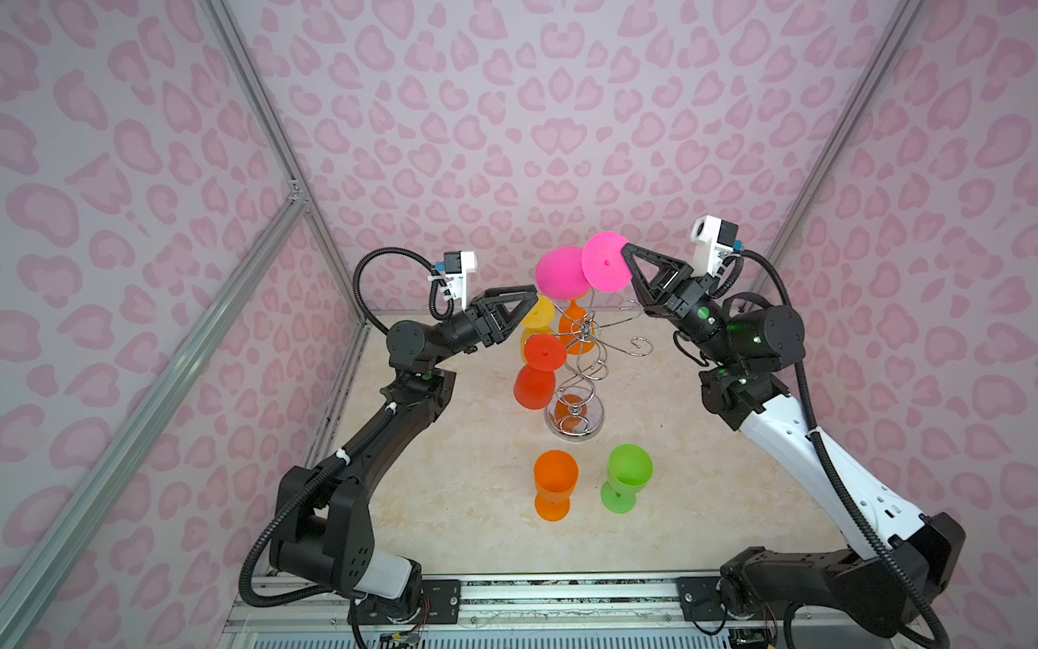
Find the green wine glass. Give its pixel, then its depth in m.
(630, 468), 0.798 m
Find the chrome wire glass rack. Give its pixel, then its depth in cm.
(576, 414), 98.6 cm
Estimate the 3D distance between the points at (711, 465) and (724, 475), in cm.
3.4
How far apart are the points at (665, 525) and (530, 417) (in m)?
0.378
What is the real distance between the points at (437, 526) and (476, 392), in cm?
33.2
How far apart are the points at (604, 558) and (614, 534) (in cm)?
5.4
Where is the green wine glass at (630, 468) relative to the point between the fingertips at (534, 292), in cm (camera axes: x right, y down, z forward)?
18.8, 32.3, 17.6
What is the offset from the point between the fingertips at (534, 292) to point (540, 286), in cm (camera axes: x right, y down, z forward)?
1.0, -1.5, 3.2
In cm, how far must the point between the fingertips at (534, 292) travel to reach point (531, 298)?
3.8
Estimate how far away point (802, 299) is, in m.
1.029
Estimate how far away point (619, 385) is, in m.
1.060
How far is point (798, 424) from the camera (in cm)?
48.0
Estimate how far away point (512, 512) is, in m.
0.856
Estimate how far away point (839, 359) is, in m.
0.920
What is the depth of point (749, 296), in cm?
50.4
